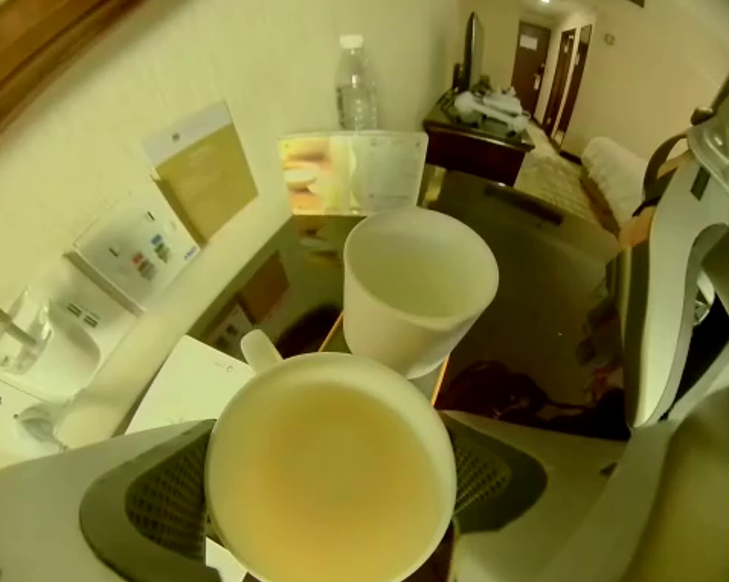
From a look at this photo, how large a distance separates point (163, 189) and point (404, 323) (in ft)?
0.724

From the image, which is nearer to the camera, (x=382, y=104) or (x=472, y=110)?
(x=382, y=104)

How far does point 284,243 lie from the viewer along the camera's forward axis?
0.946 feet

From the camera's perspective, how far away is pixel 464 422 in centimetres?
7.9

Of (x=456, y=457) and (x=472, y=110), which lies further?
(x=472, y=110)

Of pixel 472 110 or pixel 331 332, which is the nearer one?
pixel 331 332

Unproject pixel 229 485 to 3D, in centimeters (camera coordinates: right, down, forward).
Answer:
(-4.6, 7.1, 5.8)

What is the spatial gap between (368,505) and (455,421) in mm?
47

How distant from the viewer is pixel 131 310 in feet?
0.468

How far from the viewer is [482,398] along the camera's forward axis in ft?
0.594

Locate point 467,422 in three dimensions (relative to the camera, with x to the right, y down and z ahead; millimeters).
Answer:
(41, 49, 80)

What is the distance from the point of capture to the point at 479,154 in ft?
3.002

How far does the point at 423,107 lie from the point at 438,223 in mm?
1075

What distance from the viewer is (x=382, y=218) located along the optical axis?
141mm

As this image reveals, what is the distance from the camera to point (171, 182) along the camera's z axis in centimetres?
15.1

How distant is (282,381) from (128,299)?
183 mm

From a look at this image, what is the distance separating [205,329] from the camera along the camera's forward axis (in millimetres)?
206
